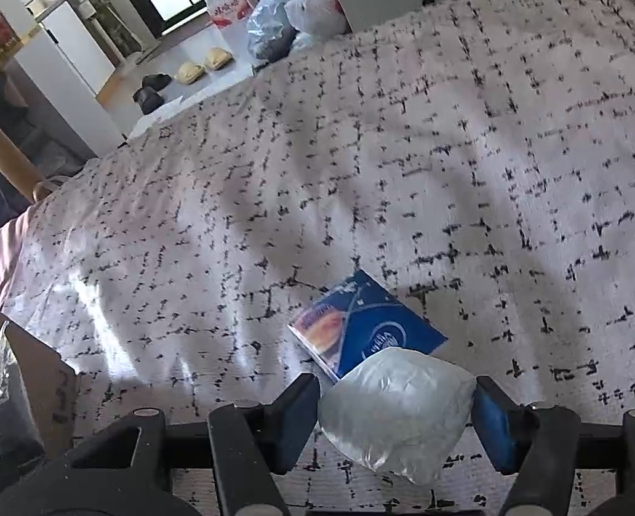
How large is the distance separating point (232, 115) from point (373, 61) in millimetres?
164

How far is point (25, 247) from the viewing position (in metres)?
0.596

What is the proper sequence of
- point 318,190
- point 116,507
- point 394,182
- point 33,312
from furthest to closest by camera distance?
point 33,312
point 318,190
point 394,182
point 116,507

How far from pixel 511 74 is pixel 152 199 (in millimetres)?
366

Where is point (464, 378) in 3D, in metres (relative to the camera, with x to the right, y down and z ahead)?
(0.041, 0.034, 0.122)

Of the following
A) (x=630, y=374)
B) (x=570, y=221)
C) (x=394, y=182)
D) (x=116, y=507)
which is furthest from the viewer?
(x=394, y=182)

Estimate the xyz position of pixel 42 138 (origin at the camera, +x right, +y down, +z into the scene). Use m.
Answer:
(-1.028, -0.433, 1.431)

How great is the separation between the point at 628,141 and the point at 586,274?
0.097m

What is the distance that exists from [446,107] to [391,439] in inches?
10.91

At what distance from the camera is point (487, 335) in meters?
0.210

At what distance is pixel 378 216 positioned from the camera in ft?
0.962

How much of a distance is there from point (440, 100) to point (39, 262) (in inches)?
21.12

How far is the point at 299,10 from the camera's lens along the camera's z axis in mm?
1314

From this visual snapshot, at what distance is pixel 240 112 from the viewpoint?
1.567ft

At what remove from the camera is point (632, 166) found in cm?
21.5

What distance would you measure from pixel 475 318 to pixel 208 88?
1774mm

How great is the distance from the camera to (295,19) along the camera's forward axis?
1352 mm

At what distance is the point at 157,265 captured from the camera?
1.254 ft

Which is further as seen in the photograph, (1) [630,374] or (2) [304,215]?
(2) [304,215]

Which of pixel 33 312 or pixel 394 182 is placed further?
pixel 33 312

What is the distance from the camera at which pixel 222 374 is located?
0.268 m

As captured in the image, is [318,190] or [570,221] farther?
[318,190]

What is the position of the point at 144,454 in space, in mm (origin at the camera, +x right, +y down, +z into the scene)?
(-33, 35, 75)
